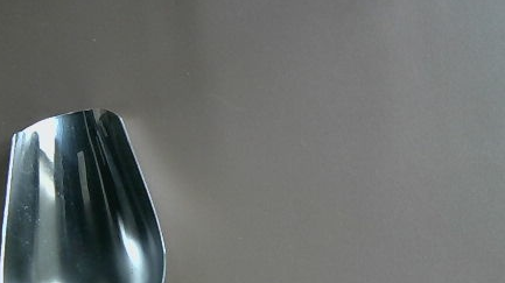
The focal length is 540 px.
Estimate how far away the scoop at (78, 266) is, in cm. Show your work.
True size ≈ 9.4 cm
Opposite edges: (0, 266), (165, 266)
Apparent size = 165 - 0 = 165 px
Distance from the camera = focal length · true size / apparent size = 540 · 9.4 / 165 = 30.8 cm
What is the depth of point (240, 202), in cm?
34.5
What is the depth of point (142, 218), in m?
0.33
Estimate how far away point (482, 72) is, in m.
0.34
